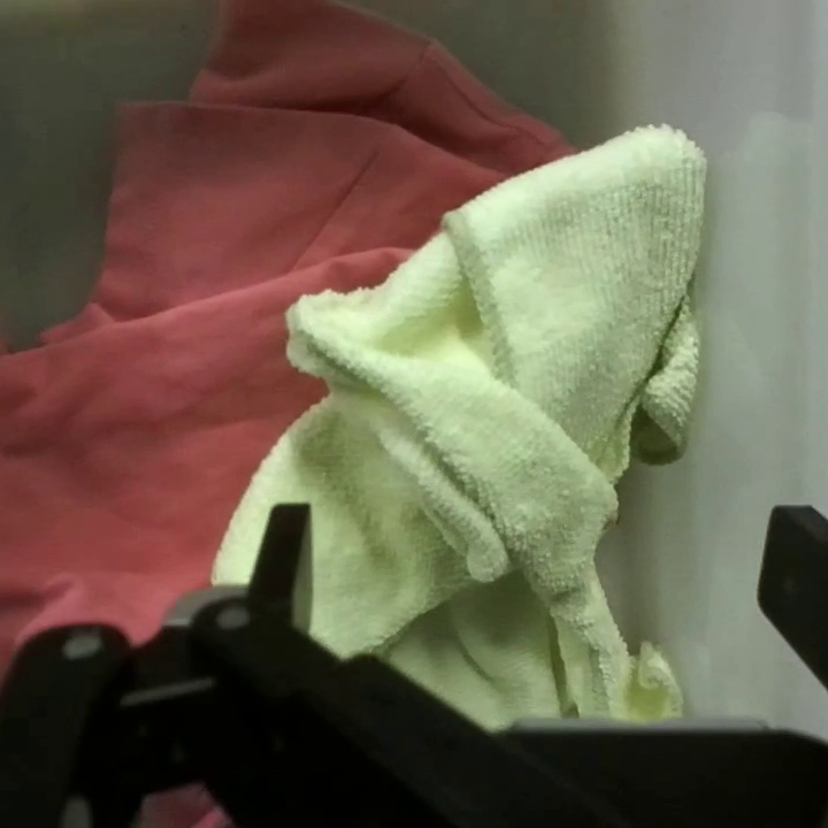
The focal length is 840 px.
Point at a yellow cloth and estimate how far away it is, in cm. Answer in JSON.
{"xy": [527, 391], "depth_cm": 21.3}
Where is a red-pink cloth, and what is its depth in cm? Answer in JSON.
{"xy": [102, 460], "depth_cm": 26.1}
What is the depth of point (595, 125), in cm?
26.3
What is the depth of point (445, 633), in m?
0.293
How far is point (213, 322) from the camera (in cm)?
25.5
